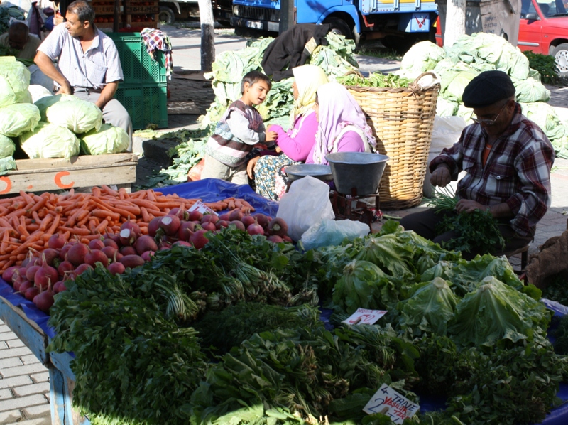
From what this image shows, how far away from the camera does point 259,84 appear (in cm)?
552

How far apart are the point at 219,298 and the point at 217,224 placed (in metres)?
1.04

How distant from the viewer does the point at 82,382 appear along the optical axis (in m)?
2.06

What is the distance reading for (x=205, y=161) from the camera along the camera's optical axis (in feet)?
18.9

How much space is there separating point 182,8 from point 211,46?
12872 mm

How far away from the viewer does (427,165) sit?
20.2 feet

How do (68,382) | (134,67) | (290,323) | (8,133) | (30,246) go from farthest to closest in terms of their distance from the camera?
(134,67)
(8,133)
(30,246)
(68,382)
(290,323)

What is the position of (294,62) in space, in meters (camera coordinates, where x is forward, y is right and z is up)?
(7.42, 0.13, 1.94)

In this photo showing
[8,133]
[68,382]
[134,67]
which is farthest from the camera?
[134,67]

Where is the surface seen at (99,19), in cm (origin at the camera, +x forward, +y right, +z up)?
(1005, -323, 337)

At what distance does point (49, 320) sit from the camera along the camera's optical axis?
2.41 meters

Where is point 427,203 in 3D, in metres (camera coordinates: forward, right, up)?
(4.30, 1.08, 0.07)

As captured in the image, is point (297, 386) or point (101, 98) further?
point (101, 98)

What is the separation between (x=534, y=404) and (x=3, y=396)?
112 inches

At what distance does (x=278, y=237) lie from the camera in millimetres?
3428

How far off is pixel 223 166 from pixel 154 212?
74.8 inches

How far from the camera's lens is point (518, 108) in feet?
11.9

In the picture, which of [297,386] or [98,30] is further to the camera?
[98,30]

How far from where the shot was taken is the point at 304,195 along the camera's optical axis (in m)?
3.89

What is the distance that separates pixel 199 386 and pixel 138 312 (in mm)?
475

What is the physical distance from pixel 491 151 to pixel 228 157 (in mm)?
2710

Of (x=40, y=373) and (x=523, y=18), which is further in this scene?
(x=523, y=18)

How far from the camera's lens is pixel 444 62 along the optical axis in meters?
7.90
